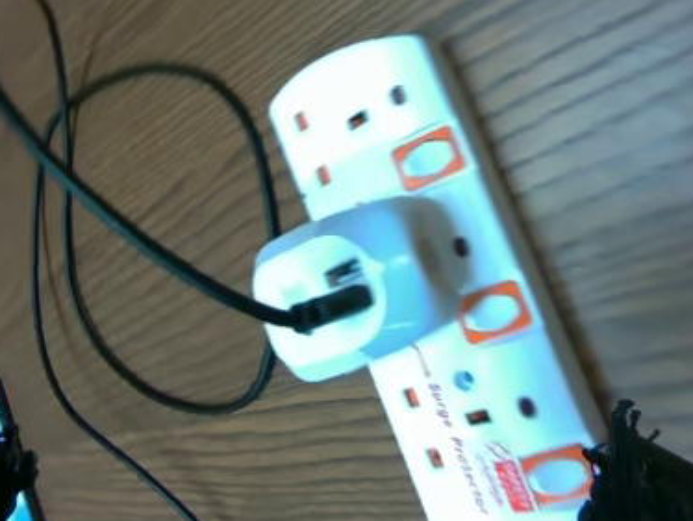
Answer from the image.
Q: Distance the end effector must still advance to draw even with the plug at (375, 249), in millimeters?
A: I'd say 88 mm.
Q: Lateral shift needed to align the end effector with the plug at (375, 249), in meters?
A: My estimate is 0.02 m to the right.
